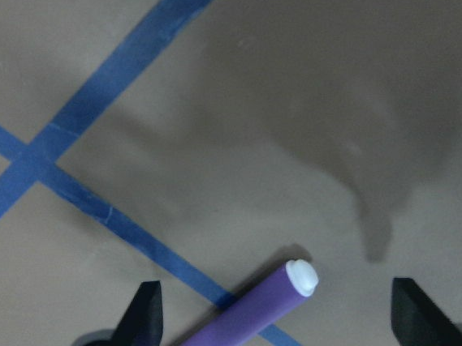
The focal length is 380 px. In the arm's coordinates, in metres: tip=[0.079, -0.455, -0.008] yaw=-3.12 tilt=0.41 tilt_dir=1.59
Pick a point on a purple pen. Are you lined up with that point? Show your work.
Purple pen: at (255, 307)
Spot straight below the gripper: (274, 287)
Error right in the picture ≈ -0.008 m
Error up in the picture ≈ -0.002 m
Picture right, in the arm's axes = (cos(yaw), sin(yaw)) = (cos(-3.12), sin(-3.12)) = (-1.000, -0.022)
Picture up, in the arm's axes = (-sin(yaw), cos(yaw)) = (0.022, -1.000)
Move = error right × picture right + error up × picture up = -0.008 × (-1.000, -0.022) + (-0.002) × (0.022, -1.000) = (0.008, 0.002) m
New position = tip + move = (0.079, -0.455) + (0.008, 0.002) = (0.087, -0.453) m
Distance to move = √(0.008² + 0.002²) = 0.008 m
Lined up (within 0.02 m)? 0.008 < 0.02, so yes
